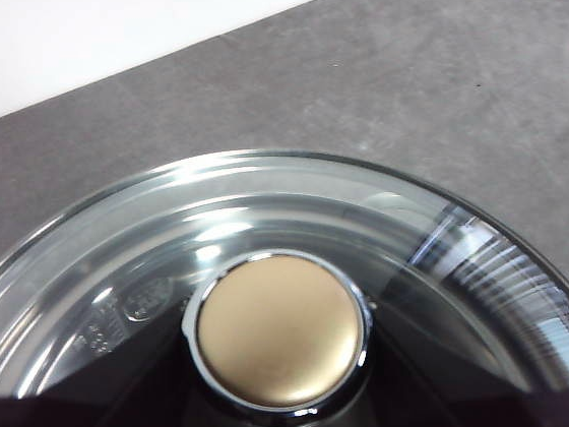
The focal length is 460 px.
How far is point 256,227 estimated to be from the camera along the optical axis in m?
0.176

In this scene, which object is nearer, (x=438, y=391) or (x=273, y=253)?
(x=438, y=391)

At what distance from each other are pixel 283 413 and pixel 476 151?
17.47 inches

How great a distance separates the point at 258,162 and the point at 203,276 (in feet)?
0.168

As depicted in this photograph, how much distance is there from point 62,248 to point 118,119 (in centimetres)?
37.7

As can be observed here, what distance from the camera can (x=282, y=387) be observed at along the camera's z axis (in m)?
0.089

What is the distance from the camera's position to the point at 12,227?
413 mm

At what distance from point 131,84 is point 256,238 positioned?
17.45 inches

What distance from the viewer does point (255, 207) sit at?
0.177 metres

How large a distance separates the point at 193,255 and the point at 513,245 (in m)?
0.112

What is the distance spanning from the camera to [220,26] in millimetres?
625

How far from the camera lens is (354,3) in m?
0.679

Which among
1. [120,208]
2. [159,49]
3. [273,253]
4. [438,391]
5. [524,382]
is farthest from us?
[159,49]

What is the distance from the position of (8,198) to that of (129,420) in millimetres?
420

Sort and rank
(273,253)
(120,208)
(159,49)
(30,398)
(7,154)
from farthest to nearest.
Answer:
(159,49), (7,154), (120,208), (273,253), (30,398)

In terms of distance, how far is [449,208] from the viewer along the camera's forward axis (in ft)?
0.556

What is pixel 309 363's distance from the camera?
0.092m

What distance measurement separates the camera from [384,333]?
0.352 ft

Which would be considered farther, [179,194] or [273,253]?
[179,194]

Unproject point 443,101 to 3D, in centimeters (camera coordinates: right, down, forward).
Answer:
(18.0, -12.7, 52.7)

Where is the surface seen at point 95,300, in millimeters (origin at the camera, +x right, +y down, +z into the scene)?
(-65, 30, 159)

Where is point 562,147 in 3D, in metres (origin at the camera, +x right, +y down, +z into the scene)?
(0.283, -0.067, 0.476)

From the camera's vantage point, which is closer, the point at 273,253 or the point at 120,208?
the point at 273,253
